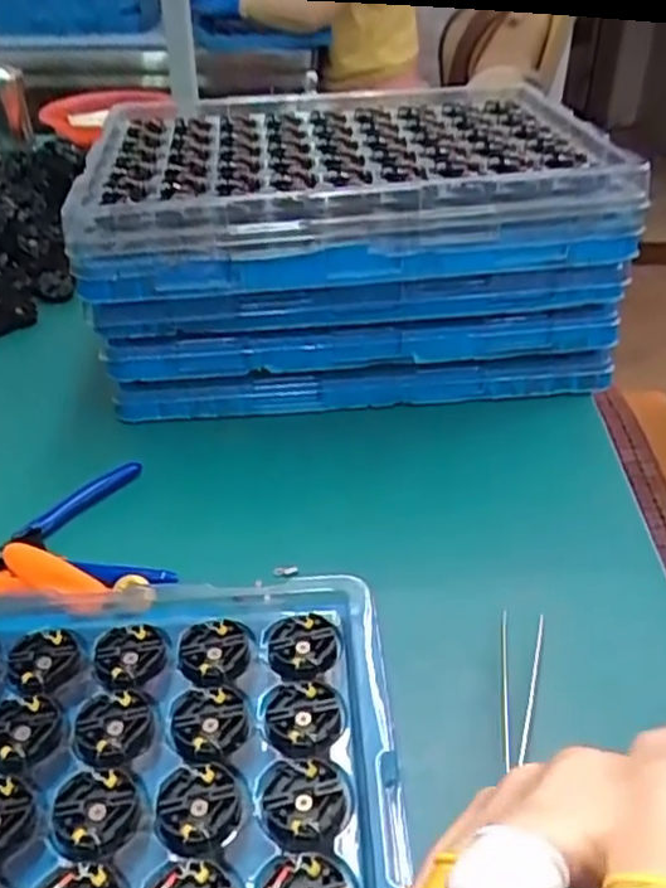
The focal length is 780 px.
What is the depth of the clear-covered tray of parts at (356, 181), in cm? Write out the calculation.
Opposite edges: (63, 205), (648, 167)
Actual size ≈ 44.8 cm
Apparent size = √((648 − 63)² + (205 − 167)²) = 586 px
Distance from the camera = focal length × actual size ÷ apparent size = 780 × 44.8 ÷ 586 = 59.6 cm
